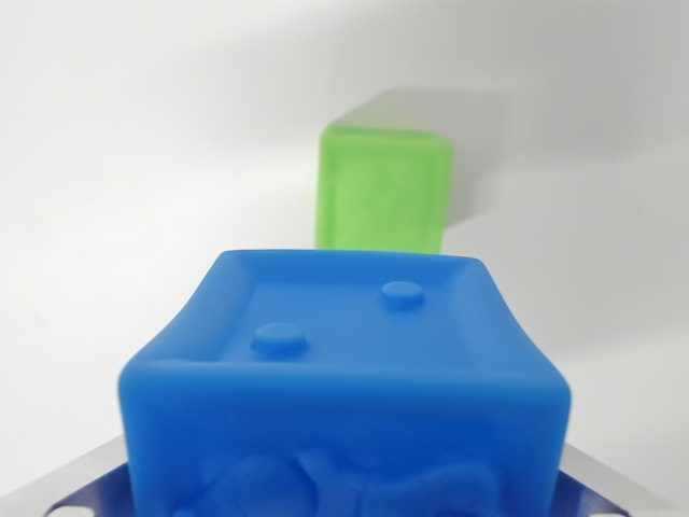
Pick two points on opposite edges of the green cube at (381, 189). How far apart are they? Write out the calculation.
Real size ≈ 5.3 cm
Endpoints: (319, 186), (448, 193)
Size in pixels = √((448 − 319)² + (193 − 186)²) = 129 px
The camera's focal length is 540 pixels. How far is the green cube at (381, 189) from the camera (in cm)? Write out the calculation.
Distance from the camera = focal length × real size / size in pixels = 540 × 5.3 / 129 = 22.2 cm
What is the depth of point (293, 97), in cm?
25.9
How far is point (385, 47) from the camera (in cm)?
25.3
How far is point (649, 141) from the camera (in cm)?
26.3
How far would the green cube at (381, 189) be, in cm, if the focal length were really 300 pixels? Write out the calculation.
Distance from the camera = focal length × real size / size in pixels = 300 × 5.3 / 129 = 12.3 cm
